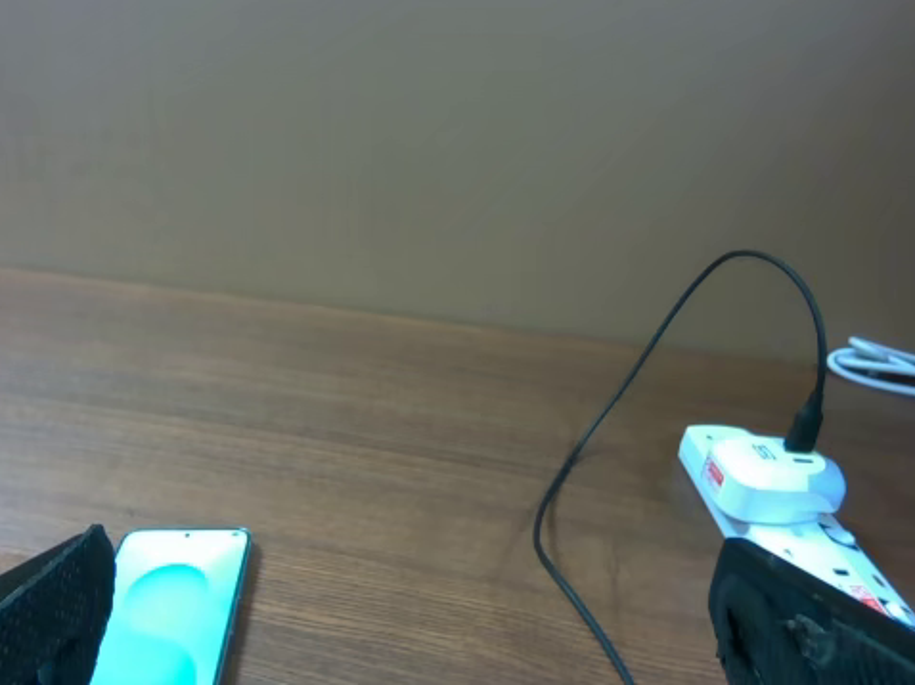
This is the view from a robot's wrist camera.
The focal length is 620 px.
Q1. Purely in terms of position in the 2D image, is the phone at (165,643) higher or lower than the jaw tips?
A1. Lower

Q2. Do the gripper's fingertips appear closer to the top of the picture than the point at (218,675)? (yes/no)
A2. Yes

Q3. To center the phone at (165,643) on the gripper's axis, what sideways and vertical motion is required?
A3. 0.111 m left / 0.166 m down

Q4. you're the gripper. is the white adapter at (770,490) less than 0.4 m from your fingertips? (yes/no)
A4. Yes

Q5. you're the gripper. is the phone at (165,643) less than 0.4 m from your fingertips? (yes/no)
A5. Yes

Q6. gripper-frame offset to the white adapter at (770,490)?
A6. 0.193 m right / 0.143 m down / 0.201 m forward

